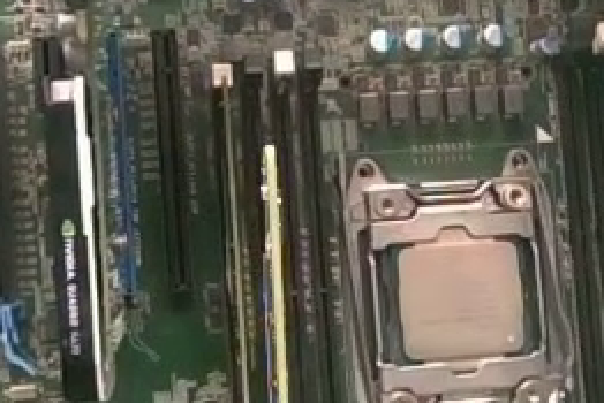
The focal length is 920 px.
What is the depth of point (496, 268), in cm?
31.7
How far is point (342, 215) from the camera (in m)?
0.318
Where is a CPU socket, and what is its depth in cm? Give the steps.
Location: (453, 261)
Edges: (350, 307), (559, 288)
Size in the image = √((559 − 350)² + (307 − 288)²) = 210 px
Real size ≈ 7.5 cm
Distance from the camera = focal length × real size ÷ size in the image = 920 × 7.5 ÷ 210 = 32.9 cm
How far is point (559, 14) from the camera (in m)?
0.331
